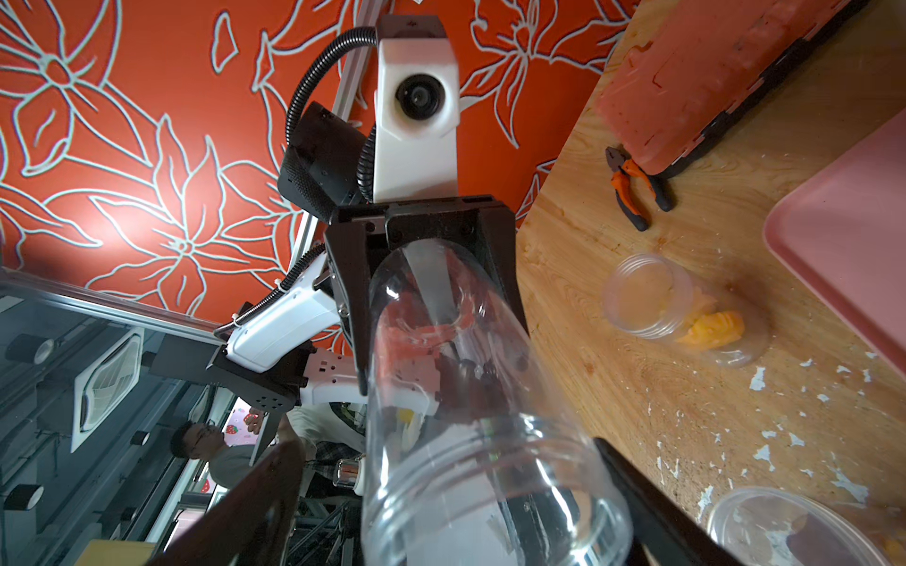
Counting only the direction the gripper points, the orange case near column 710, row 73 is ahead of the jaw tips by 32.2 cm.
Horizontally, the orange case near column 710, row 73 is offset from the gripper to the right.
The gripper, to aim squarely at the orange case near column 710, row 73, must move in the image up.
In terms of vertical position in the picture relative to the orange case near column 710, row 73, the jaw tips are further down.
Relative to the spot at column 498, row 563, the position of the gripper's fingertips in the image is higher.
